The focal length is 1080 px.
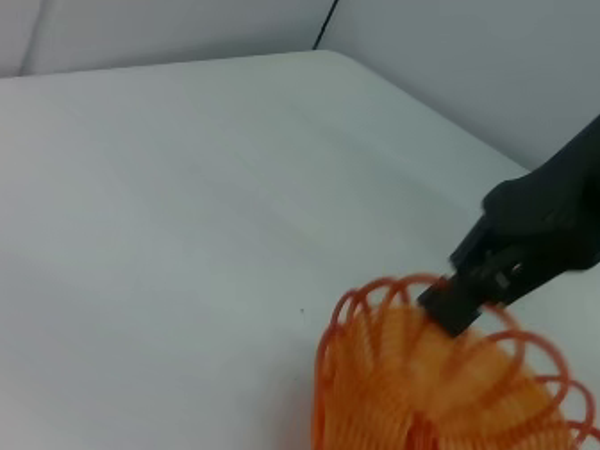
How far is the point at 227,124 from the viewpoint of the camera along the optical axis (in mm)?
702

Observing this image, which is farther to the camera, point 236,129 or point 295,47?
point 295,47

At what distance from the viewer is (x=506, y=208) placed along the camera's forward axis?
1.450ft

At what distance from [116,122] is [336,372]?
0.841 ft

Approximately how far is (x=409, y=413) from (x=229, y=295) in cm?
11.4

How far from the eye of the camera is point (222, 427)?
426 mm

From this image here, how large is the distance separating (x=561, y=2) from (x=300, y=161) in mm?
282

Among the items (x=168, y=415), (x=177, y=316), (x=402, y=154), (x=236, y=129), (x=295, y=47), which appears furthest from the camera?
(x=295, y=47)

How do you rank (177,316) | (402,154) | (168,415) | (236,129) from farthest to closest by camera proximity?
(402,154)
(236,129)
(177,316)
(168,415)

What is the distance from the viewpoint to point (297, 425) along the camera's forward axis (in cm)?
44.9

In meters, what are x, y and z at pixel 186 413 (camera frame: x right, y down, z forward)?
(-0.045, 0.074, 0.424)

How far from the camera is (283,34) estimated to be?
2.892ft

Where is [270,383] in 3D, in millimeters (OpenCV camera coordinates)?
(-13, 69, 468)

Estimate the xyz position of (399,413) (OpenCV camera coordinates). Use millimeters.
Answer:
(41, 78, 445)

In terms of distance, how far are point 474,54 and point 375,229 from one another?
0.29 m

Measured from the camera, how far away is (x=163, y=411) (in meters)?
0.42

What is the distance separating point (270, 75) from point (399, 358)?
403 mm

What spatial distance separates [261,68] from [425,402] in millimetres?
430

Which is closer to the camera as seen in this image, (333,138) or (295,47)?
(333,138)

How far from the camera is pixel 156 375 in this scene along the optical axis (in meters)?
0.44

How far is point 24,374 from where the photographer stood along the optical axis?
404 mm

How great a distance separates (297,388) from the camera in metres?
0.47

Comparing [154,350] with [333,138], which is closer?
[154,350]
